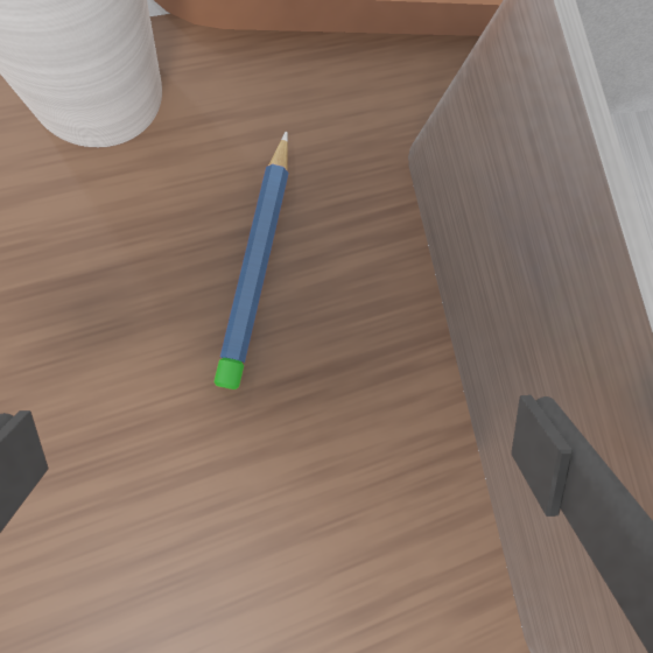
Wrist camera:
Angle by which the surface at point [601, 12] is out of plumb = 0 degrees
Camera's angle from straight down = 13 degrees
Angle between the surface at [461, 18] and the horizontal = 90 degrees
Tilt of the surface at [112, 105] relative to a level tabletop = 87 degrees
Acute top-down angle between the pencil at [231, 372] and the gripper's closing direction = 77 degrees
